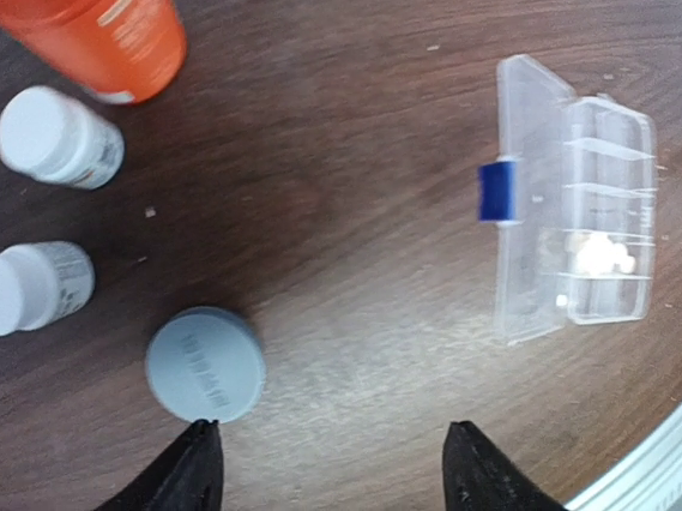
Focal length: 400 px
If this photo were printed on thin paper and held up to a light, would the grey cap at (205, 364) look to the right or left of the orange bottle at (83, 0) when seen from the back? Answer: Left.
Pulling the small white bottle at (29, 286) to centre it in the picture: is the trailing edge its right or left side? Answer: Left.
Suppose a depth-based mist overlay is applied to the picture. Which of the grey cap at (205, 364) or the orange bottle at (83, 0) would be hidden less by the mist? Answer: The orange bottle.
A point one quarter of the way from the grey cap at (205, 364) toward the orange bottle at (83, 0) lies on which side of the grey cap at (205, 364), left or right? Answer: Left.
If the grey cap at (205, 364) is ranked as more distant from the camera than the orange bottle at (83, 0), is that ranking wrong or correct? Answer: Correct.
